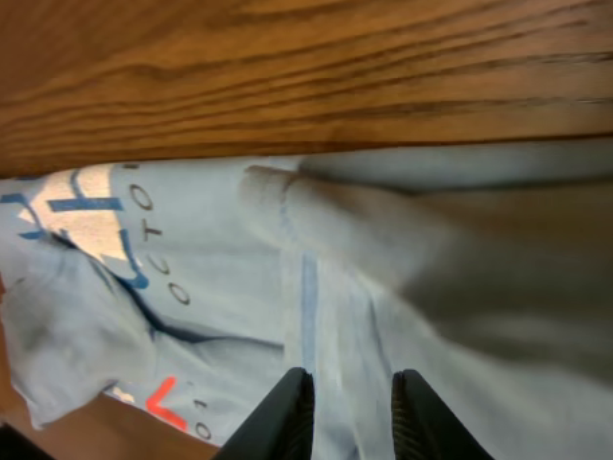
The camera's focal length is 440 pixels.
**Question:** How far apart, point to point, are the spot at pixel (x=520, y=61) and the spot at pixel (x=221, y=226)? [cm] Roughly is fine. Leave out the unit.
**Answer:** 13

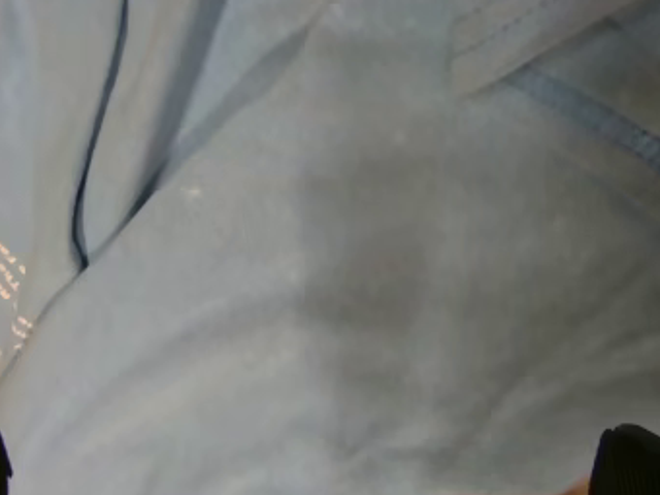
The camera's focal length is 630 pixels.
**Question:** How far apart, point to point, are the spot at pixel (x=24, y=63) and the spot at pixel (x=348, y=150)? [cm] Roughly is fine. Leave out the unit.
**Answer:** 11

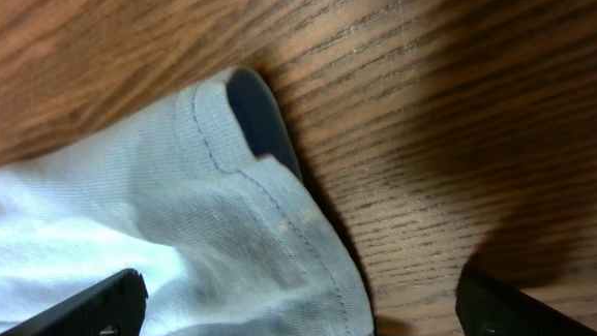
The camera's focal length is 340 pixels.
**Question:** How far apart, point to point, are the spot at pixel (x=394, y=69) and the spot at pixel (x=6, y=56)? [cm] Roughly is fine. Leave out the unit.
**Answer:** 12

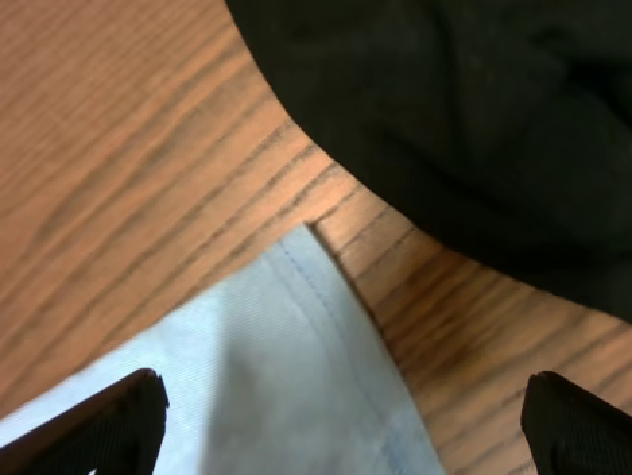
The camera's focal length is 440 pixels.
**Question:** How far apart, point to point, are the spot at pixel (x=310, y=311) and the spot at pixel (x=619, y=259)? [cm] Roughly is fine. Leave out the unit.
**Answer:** 9

